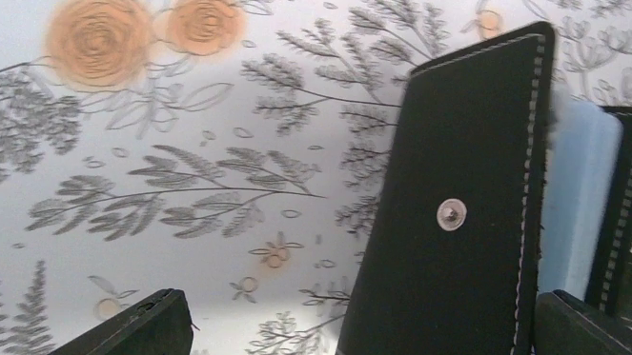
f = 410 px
- In a horizontally flipped, selfie-style version of this photo, is the black cover at pixel x=436, y=325 on the right or left?
- Left.
- Suppose the black cover at pixel x=436, y=325 gets flicked horizontally so it leaves the picture as soon as possible. Does it go right or left?
- Right.
